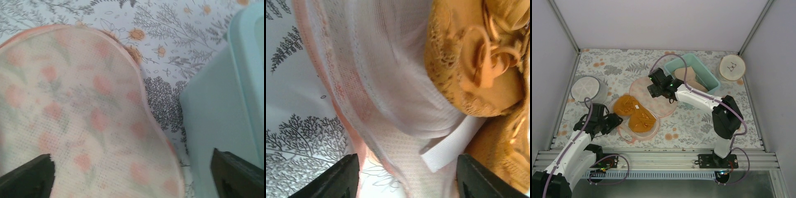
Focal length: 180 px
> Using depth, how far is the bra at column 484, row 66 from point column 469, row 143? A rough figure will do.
70mm.
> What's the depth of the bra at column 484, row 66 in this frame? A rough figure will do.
117mm.
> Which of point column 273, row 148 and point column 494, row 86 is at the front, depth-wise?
Point column 273, row 148.
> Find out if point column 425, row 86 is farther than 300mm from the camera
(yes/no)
No.
